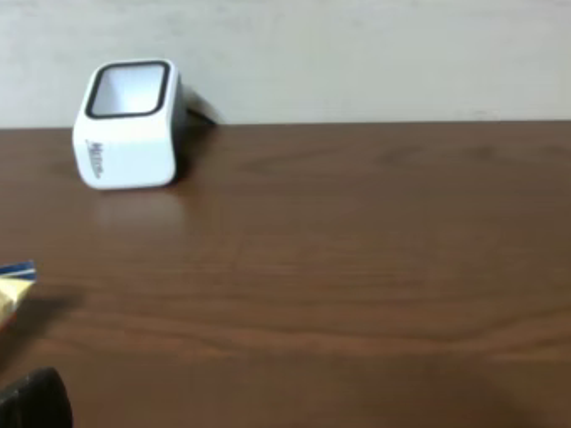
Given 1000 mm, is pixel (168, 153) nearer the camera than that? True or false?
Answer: True
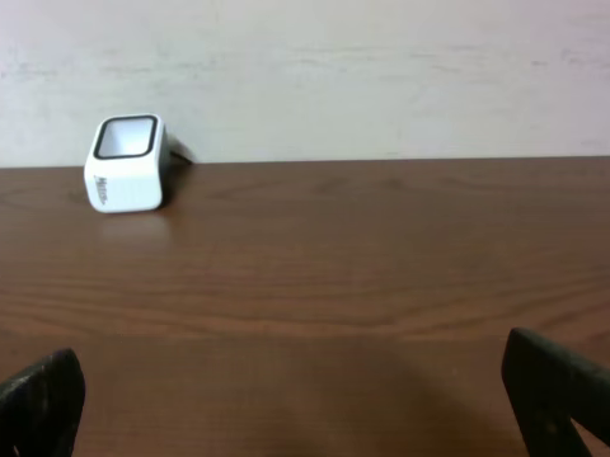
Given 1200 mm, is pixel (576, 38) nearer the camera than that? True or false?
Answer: True
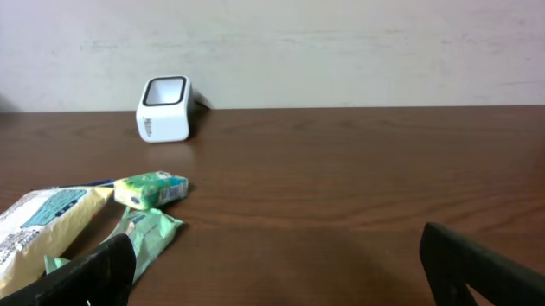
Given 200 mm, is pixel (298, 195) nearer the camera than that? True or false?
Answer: False
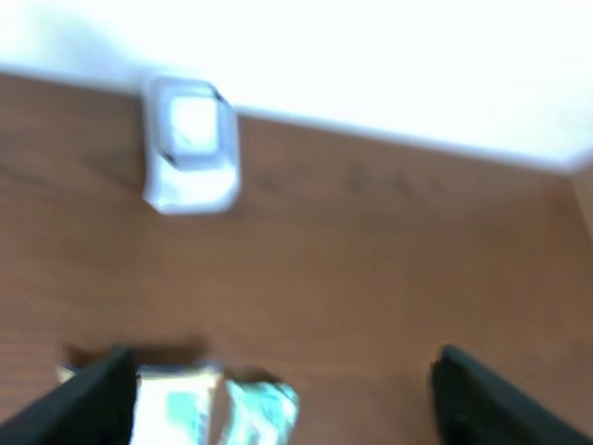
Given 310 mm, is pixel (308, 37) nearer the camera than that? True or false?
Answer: False
